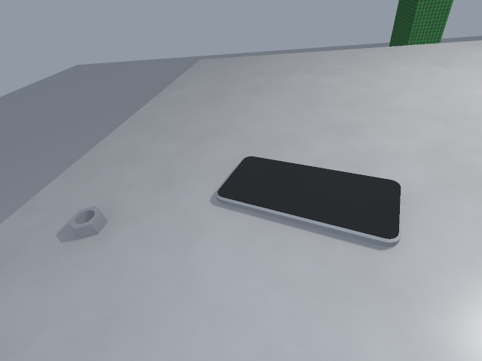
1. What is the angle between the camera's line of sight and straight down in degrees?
52 degrees.
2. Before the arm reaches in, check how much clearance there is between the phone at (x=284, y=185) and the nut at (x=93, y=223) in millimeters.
106 millimetres.
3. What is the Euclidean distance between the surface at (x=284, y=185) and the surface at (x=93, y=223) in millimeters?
177 millimetres.
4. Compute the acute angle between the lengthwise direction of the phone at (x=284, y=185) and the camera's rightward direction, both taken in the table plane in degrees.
26 degrees.
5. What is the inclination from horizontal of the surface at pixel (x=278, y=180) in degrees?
0 degrees.
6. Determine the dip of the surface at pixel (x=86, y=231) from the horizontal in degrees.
90 degrees.
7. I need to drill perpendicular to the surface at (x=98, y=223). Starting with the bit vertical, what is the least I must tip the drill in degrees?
89 degrees.
